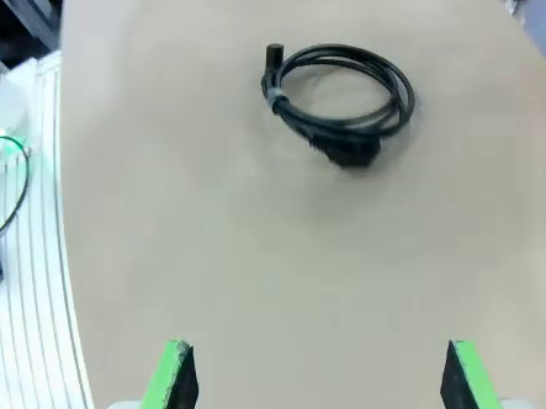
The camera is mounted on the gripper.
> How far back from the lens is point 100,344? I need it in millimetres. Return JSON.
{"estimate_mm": 412}
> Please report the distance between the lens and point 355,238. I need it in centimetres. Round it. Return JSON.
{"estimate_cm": 41}
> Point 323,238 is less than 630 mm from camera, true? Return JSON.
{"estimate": true}
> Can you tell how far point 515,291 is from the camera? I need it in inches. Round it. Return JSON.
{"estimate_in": 14}
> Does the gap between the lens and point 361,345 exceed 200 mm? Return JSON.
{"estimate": true}
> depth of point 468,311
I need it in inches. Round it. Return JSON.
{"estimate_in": 14}
